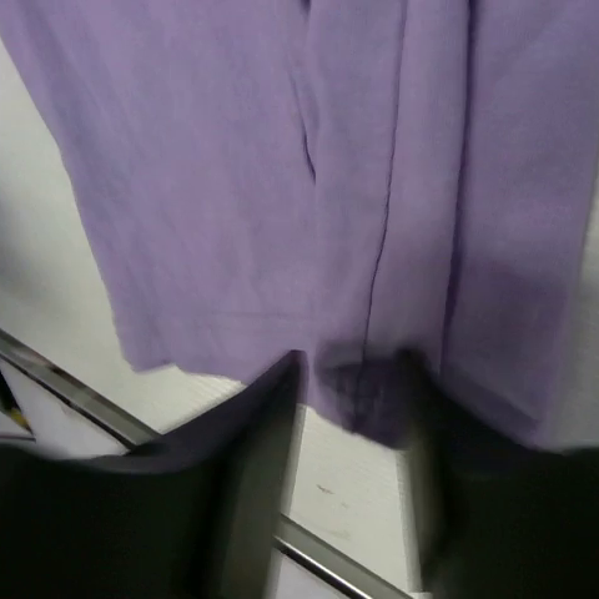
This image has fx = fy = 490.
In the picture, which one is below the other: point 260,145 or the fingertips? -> the fingertips
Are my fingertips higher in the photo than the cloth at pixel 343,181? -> no
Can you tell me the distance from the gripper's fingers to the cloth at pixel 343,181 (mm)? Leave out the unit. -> 54
